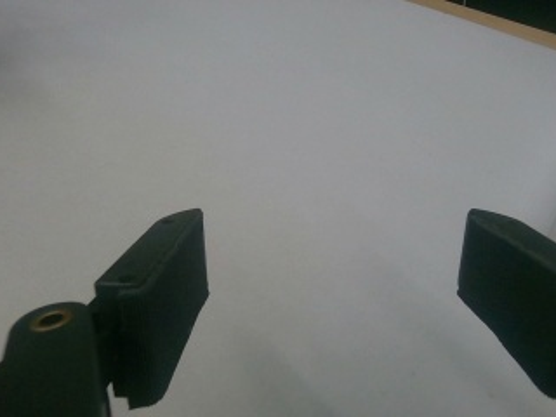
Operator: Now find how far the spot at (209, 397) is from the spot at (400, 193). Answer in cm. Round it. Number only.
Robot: 15
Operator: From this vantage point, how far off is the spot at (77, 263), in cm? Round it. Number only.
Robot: 18
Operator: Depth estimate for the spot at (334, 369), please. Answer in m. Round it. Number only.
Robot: 0.15
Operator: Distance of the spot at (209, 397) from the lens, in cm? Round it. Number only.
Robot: 14
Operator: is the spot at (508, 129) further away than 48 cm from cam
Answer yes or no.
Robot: No.
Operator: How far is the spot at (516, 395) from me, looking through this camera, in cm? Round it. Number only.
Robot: 14
